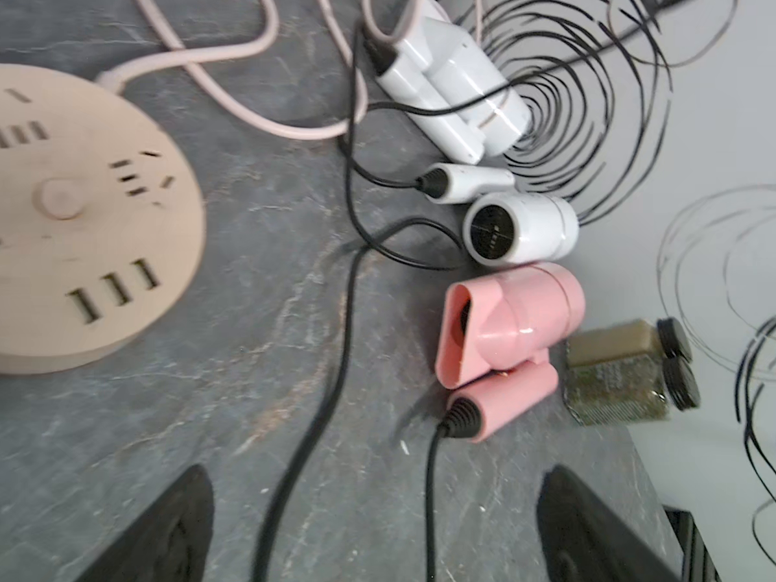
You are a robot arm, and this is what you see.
Q1. Turn the photo upside down with a half-turn. Is the round beige socket hub then to the right or left of the pink blow dryer?
A1. Right.

Q2. Suppose the picture is rotated 270 degrees clockwise. Is the round beige socket hub then in the bottom or top half?
A2. Bottom.

Q3. Which side should I shove the pink blow dryer from, left or right, so it slides out of the frame across the more distant side edge?
A3. Right.

Q4. If the spice jar and the round beige socket hub were slid sideways until both sat on one line of sight from the camera, which would block the view of the other, the spice jar or the round beige socket hub?
A4. The round beige socket hub.

